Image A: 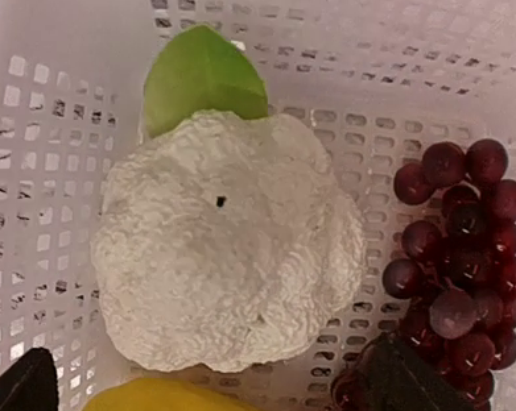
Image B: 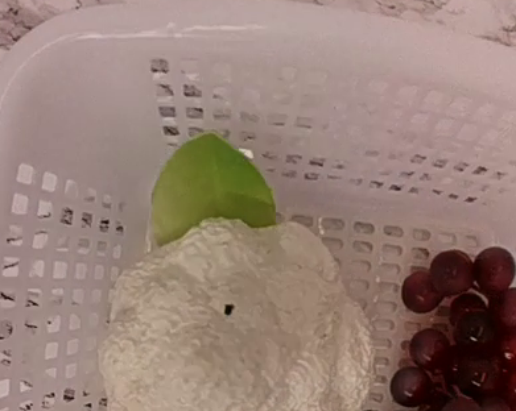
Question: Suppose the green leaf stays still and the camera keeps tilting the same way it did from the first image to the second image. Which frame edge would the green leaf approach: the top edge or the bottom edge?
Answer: the bottom edge

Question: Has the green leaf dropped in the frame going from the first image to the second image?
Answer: yes

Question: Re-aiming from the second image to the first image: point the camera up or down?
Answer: down

